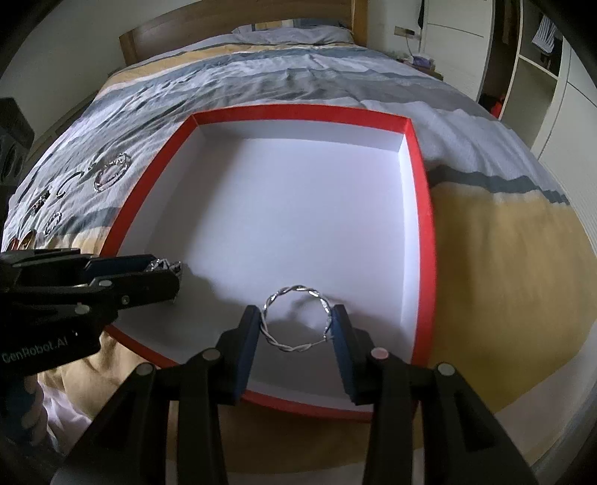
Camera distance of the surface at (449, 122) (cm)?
23.1

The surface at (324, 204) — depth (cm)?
16.2

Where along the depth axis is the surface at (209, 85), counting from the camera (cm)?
40.1

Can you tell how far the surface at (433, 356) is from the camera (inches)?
3.9

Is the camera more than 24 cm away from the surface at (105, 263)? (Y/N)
N

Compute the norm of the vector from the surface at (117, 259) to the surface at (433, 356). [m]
0.195

